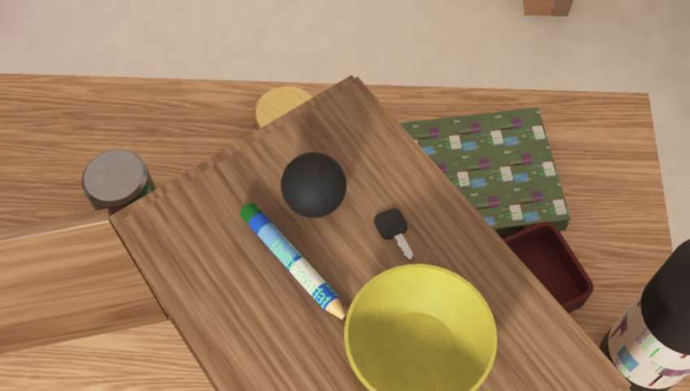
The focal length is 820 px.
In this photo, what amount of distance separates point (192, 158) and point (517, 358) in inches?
21.66

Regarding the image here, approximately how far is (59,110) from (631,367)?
77.9cm

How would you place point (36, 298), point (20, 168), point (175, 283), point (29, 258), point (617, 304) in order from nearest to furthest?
point (175, 283), point (29, 258), point (36, 298), point (617, 304), point (20, 168)

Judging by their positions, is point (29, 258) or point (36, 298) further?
point (36, 298)

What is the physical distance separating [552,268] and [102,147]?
23.23 inches

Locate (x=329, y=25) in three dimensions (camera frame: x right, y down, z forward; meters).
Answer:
(-0.042, -0.449, 2.166)

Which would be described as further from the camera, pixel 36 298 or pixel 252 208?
pixel 36 298

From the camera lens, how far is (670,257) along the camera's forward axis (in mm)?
729

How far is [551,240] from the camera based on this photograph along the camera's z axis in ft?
3.22

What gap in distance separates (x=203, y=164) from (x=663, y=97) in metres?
1.61

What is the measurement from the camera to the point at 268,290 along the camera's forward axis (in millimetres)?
689

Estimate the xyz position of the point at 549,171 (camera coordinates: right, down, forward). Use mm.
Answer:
(251, -29, 1004)

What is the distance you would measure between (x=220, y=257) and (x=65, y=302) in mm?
240

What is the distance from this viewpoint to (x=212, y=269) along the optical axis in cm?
69.9

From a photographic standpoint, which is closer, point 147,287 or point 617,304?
point 147,287

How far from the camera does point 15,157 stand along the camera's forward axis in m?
1.06

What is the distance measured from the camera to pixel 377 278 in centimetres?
64.9

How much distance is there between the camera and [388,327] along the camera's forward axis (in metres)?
0.67

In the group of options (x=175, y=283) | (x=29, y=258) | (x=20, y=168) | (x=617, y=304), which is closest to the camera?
(x=175, y=283)

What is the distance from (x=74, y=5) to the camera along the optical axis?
2.21 m

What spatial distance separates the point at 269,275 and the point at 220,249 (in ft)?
0.16

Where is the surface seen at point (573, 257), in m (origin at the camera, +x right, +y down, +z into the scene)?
(0.264, 0.071, 0.946)

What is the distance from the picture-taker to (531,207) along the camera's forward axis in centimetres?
98.1
